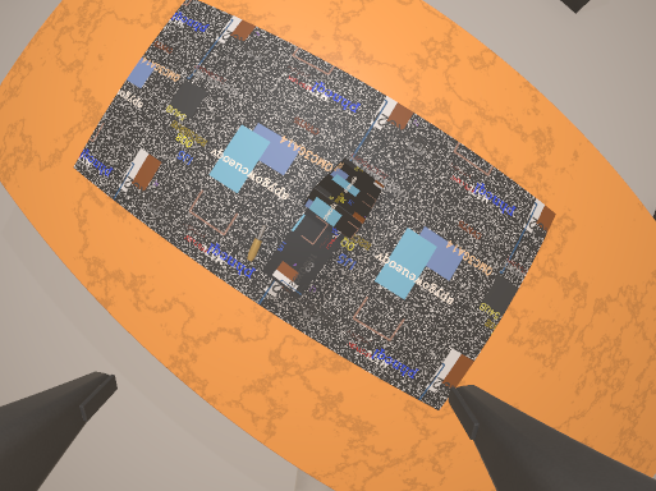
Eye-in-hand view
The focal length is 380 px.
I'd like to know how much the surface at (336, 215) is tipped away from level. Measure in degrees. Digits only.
33
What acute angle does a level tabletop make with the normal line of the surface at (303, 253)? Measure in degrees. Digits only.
90
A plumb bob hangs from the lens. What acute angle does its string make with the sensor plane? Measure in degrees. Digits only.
88
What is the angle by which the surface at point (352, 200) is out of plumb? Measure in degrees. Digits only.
34
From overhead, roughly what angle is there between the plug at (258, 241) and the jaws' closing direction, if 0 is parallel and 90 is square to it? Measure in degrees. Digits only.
67
